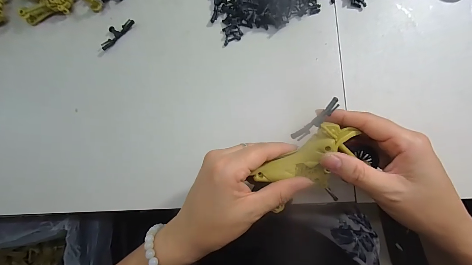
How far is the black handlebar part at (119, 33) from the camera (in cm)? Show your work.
Edges: (102, 49), (132, 19)
Physical size ~ 5.2 cm
Size in the image = sqrt((132 - 102)**2 + (49 - 19)**2) = 42 px
Focal length ~ 240 px
Distance = focal length * physical size / size in the image = 240 * 5.2 / 42 = 29.7 cm
